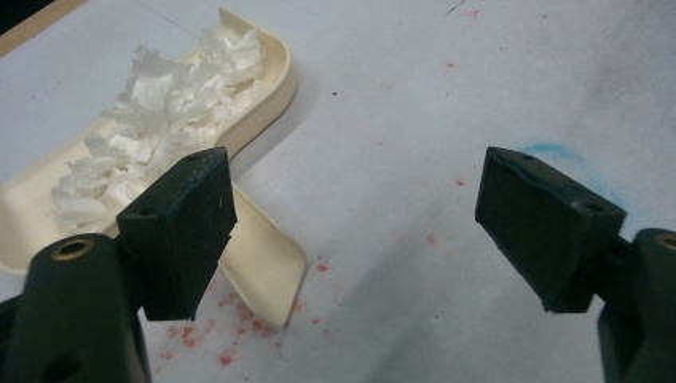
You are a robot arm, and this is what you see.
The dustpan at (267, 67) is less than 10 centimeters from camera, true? nope
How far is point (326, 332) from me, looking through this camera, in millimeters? 131 millimeters
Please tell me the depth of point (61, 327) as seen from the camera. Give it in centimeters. 5.2 centimeters
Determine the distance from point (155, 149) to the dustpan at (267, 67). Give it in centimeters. 7.6 centimeters
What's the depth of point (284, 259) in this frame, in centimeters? 14.8 centimeters
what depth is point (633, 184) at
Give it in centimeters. 13.5 centimeters
